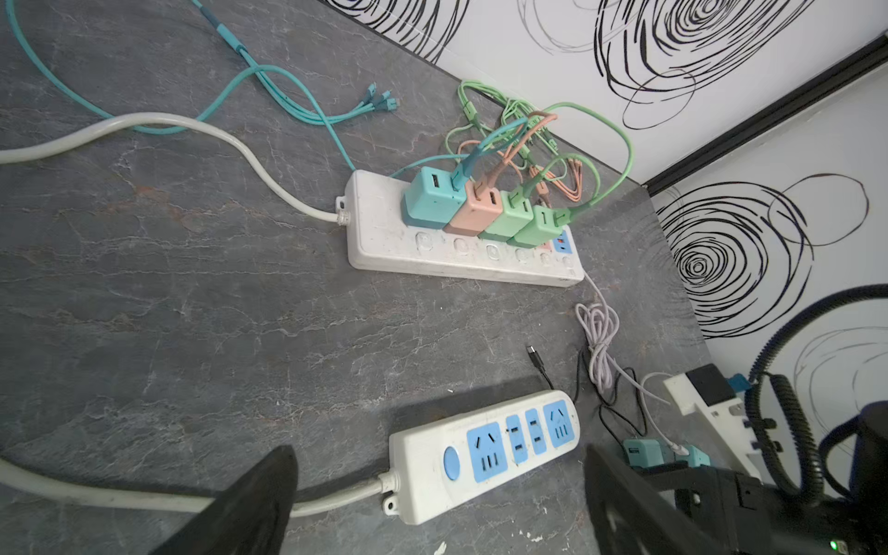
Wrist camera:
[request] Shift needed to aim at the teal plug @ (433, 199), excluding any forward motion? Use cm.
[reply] Left: 0.6cm and up: 3.0cm.
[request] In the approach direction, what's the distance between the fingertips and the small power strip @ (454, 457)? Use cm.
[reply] Roughly 8.4cm.
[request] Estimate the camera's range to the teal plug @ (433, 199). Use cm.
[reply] Roughly 24.6cm.
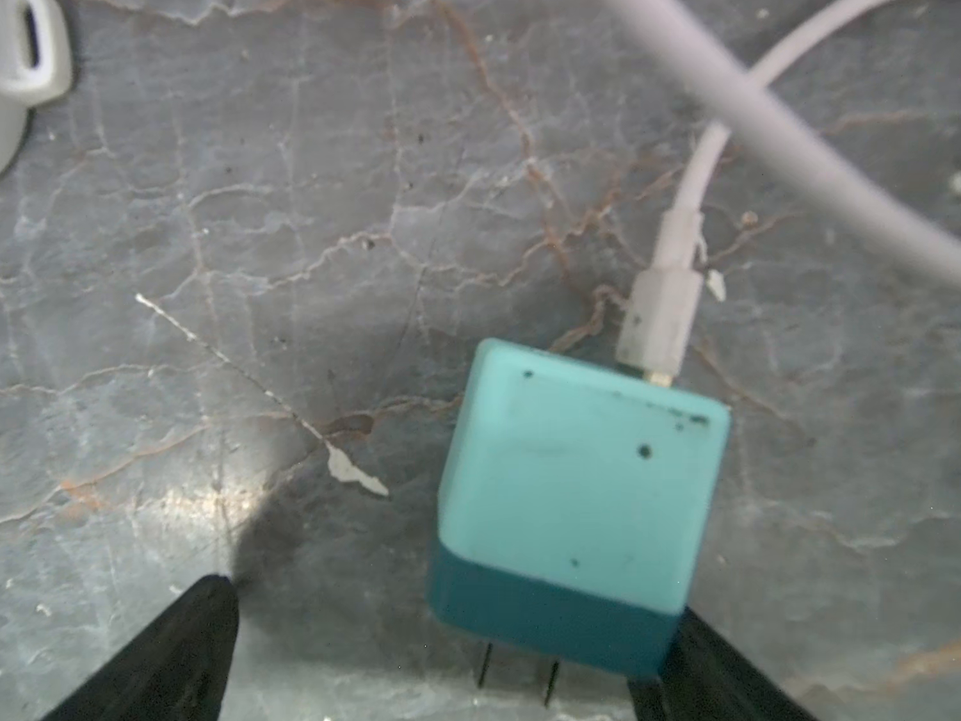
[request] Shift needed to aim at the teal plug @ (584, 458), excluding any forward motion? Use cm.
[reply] Right: 2.6cm and up: 4.1cm.
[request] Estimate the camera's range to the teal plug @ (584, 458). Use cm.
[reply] Roughly 7.1cm.
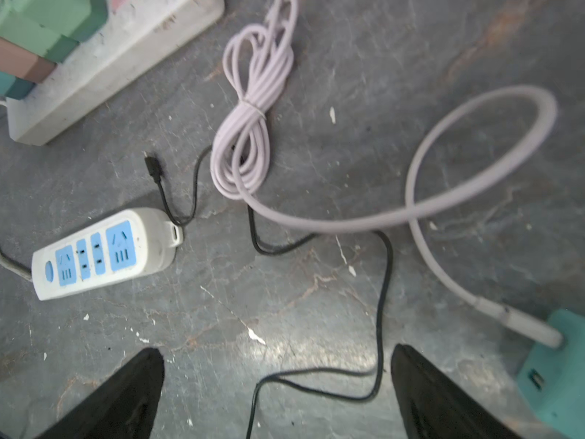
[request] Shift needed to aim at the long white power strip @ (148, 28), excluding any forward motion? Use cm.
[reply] Left: 9.8cm and up: 12.5cm.
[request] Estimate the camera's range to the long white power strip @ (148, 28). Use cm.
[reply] Roughly 18.4cm.
